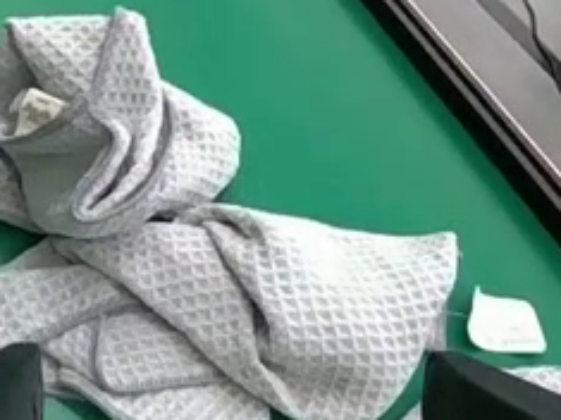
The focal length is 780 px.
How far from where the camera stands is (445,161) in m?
0.531

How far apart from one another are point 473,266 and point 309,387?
0.158m

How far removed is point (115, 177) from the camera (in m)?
0.354

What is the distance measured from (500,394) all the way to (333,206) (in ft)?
1.283

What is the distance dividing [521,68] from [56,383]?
201.3 cm

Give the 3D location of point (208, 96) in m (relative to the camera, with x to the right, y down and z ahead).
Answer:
(-0.049, -0.074, 0.514)

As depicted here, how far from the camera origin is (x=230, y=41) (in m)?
0.557

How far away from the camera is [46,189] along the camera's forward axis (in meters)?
0.370

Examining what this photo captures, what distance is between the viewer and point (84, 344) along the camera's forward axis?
1.184 ft

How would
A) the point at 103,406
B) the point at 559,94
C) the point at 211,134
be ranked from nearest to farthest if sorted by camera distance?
the point at 103,406
the point at 211,134
the point at 559,94

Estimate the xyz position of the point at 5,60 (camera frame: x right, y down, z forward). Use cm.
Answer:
(-14.5, -7.9, 39.5)

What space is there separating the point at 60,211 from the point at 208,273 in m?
0.077

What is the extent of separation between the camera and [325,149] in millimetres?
511

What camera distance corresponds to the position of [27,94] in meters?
0.361

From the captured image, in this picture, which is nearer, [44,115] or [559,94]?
[44,115]

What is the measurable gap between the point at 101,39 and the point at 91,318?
0.467 ft

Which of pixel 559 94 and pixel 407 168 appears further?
pixel 559 94

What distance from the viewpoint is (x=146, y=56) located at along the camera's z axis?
0.381m

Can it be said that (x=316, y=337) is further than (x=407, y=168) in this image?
No

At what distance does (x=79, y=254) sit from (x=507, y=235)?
0.879 feet

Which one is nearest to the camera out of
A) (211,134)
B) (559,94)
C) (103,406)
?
(103,406)

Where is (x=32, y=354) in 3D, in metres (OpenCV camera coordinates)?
(-0.033, 0.019, 0.098)

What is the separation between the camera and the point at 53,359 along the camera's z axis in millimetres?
360
